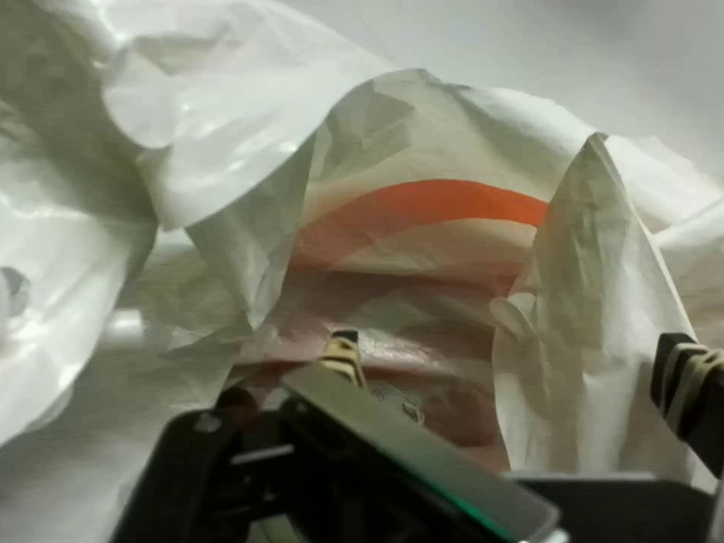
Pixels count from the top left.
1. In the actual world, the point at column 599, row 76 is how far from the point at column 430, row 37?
Approximately 0.079 metres.
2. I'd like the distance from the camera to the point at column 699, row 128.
Somewhere near 0.246 metres.
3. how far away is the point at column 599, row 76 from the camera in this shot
Roughly 0.245 metres.
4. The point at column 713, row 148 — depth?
That's 0.248 metres.
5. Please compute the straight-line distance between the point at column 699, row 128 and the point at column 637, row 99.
0.033 metres
